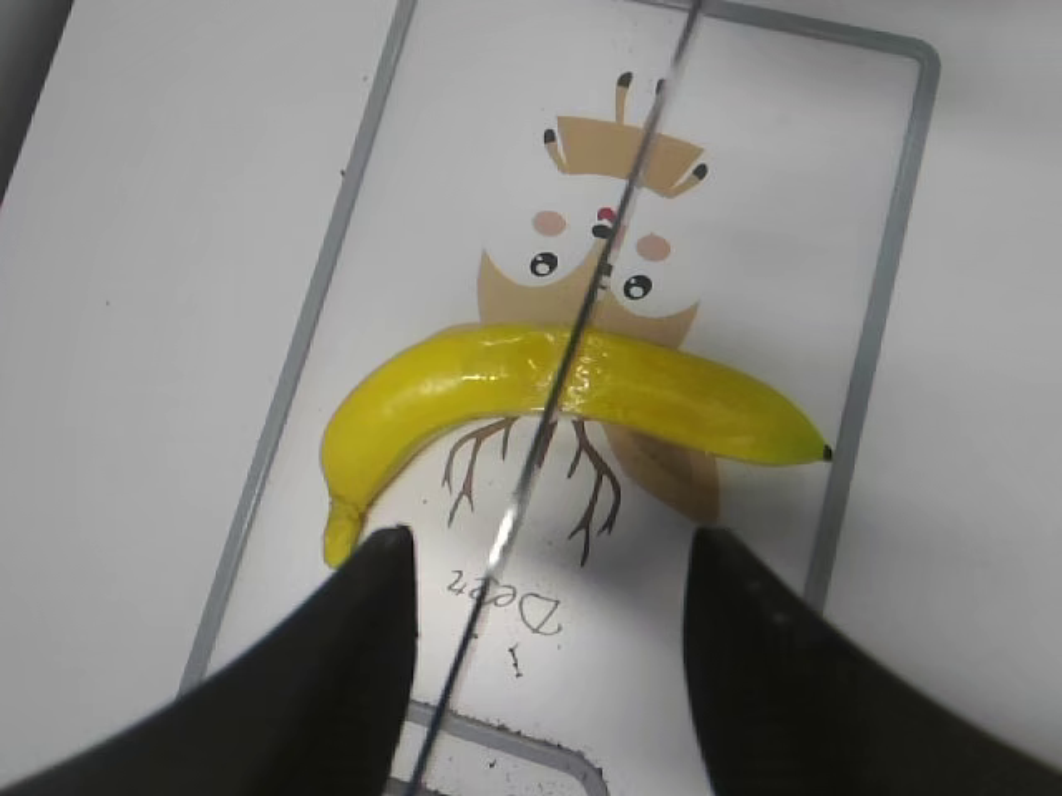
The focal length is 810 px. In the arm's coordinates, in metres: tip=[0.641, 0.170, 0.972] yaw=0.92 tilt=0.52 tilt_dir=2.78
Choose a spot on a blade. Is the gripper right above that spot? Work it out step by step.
Blade: at (599, 282)
Going straight down, the gripper lands at: (621, 531)
Offset right in the image ≈ -0.007 m
Offset up in the image ≈ 0.094 m
Image right, in the arm's axes = (cos(yaw), sin(yaw)) = (cos(0.92), sin(0.92)) = (0.606, 0.796)
Image up, in the arm's axes = (-sin(yaw), cos(yaw)) = (-0.796, 0.606)
Move = offset right · image right + offset up · image up = -0.007 · (0.606, 0.796) + 0.094 · (-0.796, 0.606) = (-0.079, 0.051) m
New position = tip + move = (0.641, 0.170) + (-0.079, 0.051) = (0.562, 0.221) m
Length of the move = √((-0.079)² + 0.051²) = 0.094 m
Lined up (within 0.02 m)? 0.094 ≥ 0.02, so no
